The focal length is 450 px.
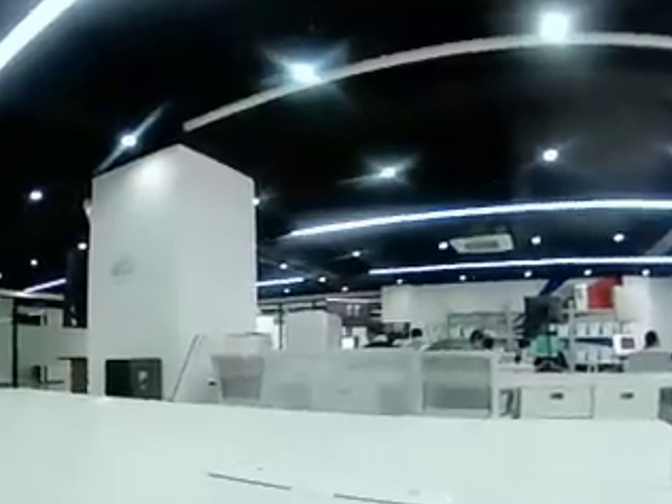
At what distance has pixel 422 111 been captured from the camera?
3508mm

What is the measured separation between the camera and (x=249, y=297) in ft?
11.977

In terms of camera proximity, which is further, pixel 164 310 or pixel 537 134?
pixel 537 134

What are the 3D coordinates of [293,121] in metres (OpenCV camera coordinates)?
(-0.295, -1.081, 3.600)

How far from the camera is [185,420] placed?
0.949m

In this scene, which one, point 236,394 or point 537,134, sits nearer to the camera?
point 236,394

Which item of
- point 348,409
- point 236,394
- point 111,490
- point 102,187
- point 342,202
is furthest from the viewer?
point 342,202

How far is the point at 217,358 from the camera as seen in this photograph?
8.501 feet

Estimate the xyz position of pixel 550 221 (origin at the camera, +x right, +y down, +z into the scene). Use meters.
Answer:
(2.834, -0.533, 5.419)

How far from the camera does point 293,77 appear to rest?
2693 mm

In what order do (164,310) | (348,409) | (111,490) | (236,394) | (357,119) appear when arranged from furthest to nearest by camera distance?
(357,119)
(164,310)
(236,394)
(348,409)
(111,490)

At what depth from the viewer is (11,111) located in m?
2.570

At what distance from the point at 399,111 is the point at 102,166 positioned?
2529 mm

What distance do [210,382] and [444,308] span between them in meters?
3.694

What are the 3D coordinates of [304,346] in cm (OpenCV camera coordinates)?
(-18.2, 55.0, 257.6)

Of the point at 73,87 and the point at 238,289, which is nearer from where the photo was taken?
the point at 73,87

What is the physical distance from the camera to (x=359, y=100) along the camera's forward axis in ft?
11.112

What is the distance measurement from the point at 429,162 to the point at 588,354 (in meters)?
4.292

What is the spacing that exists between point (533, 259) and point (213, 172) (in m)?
4.623

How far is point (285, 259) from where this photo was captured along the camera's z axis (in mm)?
5168

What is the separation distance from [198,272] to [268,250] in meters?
2.066

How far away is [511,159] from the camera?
412.2 cm

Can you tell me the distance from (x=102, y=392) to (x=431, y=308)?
418.2 centimetres
